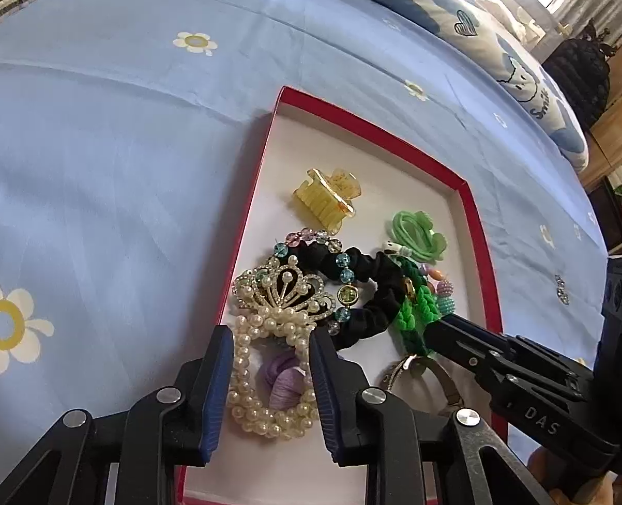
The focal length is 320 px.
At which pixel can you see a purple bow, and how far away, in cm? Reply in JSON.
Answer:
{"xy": [285, 377], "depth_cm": 14.0}

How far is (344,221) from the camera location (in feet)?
0.746

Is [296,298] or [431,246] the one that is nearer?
[296,298]

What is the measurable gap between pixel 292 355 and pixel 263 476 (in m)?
0.064

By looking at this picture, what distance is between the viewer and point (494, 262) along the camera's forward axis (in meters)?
0.310

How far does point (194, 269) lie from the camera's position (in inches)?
6.29

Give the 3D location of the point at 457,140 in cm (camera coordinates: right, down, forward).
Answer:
(21.2, -15.7, 40.1)

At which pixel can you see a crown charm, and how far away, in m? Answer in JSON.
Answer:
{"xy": [285, 291], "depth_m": 0.160}

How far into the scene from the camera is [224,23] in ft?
0.972

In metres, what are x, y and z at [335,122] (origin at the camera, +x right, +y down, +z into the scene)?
(0.024, -0.114, 0.267)

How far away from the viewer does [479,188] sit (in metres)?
0.367

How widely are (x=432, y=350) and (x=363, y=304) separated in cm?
5.5

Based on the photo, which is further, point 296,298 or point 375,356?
point 375,356

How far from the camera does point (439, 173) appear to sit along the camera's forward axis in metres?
0.300

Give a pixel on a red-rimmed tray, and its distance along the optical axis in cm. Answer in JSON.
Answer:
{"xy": [367, 126], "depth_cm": 26.9}

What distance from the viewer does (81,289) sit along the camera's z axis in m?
0.124

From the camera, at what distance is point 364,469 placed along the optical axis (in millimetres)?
148

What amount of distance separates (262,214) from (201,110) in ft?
0.331

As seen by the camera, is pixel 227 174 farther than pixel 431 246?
No

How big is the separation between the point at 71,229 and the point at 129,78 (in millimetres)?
147
